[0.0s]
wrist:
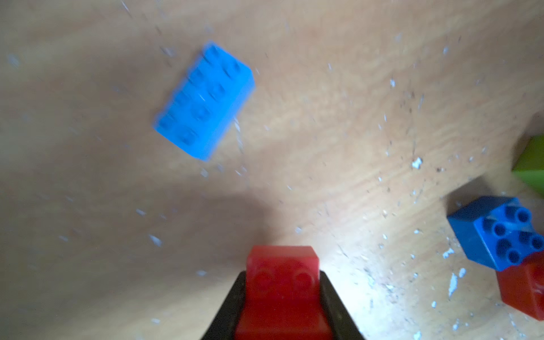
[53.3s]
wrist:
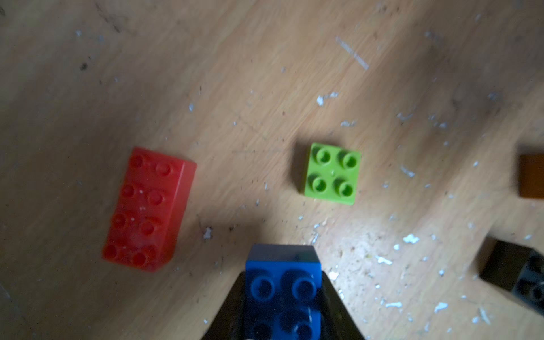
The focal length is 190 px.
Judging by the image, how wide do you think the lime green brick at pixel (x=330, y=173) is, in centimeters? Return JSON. {"result_cm": 3.1}
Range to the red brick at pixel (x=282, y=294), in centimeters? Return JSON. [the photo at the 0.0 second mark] {"result_cm": 7.6}
